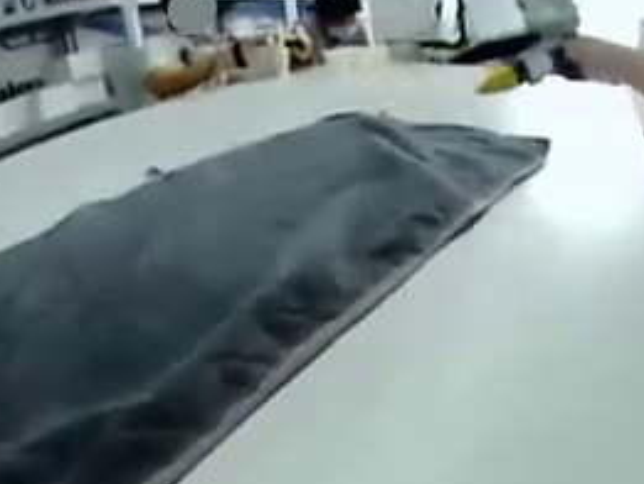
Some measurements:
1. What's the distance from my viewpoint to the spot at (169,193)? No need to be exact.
The camera is 44 cm from the spot at (169,193).
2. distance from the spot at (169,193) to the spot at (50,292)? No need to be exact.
Approximately 17 cm.
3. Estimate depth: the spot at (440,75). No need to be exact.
The spot at (440,75) sits about 157 cm away.
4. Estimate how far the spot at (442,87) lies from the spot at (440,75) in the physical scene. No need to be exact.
roughly 36 cm
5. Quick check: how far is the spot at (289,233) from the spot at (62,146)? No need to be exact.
Approximately 84 cm.
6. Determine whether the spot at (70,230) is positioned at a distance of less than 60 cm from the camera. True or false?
true
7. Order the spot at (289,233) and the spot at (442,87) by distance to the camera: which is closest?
The spot at (289,233).
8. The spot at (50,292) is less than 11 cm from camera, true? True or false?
false
